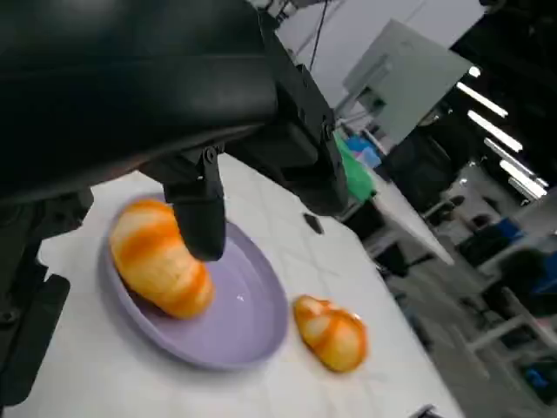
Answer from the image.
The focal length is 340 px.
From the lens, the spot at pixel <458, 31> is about 216 cm away.
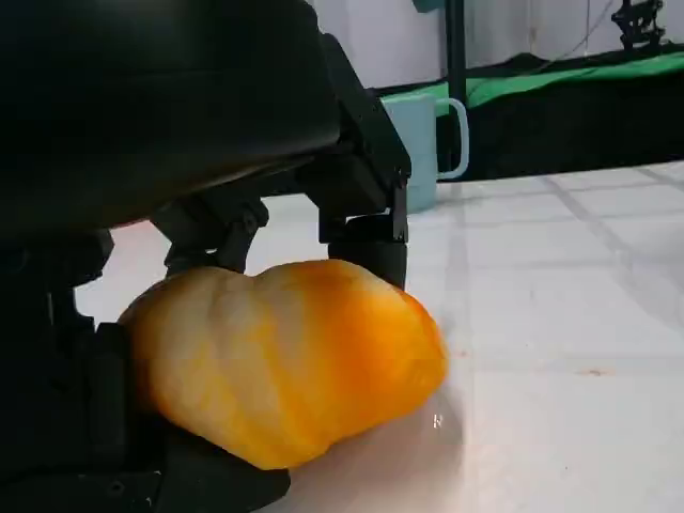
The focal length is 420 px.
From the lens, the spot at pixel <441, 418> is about 13 cm away.
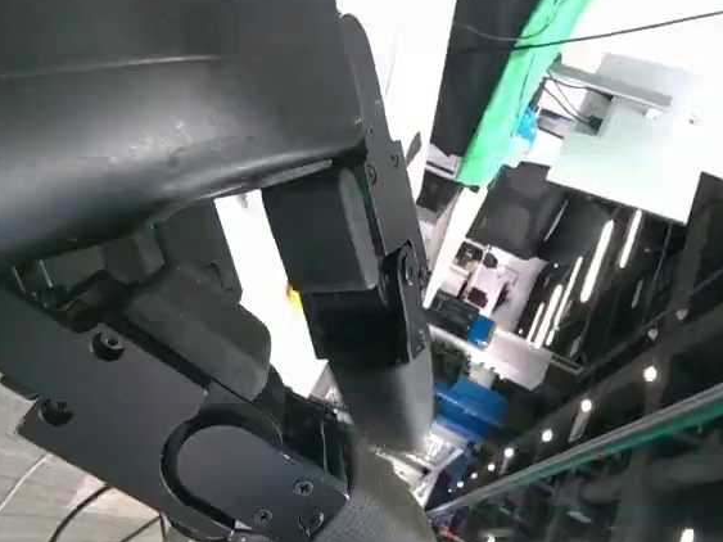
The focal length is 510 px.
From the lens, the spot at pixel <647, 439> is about 395 cm away.
